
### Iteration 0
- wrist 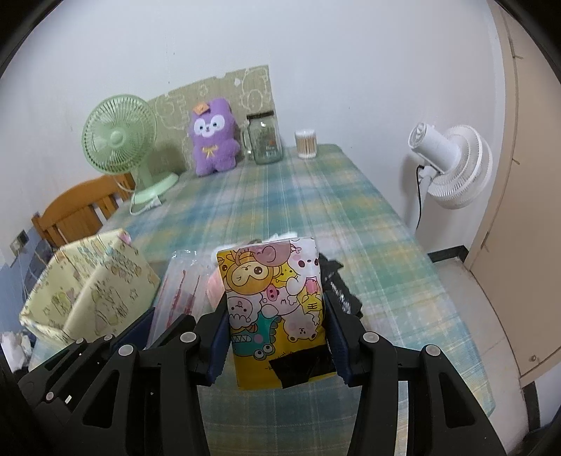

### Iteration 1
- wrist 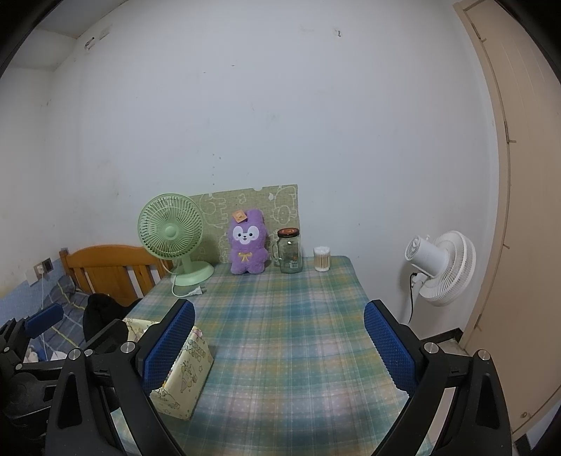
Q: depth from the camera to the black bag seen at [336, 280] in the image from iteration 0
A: 0.192 metres
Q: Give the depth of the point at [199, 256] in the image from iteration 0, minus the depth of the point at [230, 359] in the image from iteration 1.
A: -0.084 metres
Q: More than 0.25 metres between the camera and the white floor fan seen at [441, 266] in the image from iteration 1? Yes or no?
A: yes
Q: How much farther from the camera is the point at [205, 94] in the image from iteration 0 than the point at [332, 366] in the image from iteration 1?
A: 0.162 metres
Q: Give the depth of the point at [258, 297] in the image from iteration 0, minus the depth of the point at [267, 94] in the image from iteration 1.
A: -0.539 metres
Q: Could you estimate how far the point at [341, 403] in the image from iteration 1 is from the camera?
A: 0.268 metres
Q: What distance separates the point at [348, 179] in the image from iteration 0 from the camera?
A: 0.415 metres
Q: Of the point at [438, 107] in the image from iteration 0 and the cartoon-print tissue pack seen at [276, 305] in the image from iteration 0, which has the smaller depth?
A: the cartoon-print tissue pack seen at [276, 305] in the image from iteration 0
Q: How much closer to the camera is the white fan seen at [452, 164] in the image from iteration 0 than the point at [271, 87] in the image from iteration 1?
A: 0.176 metres
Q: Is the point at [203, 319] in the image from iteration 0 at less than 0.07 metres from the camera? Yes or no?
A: no
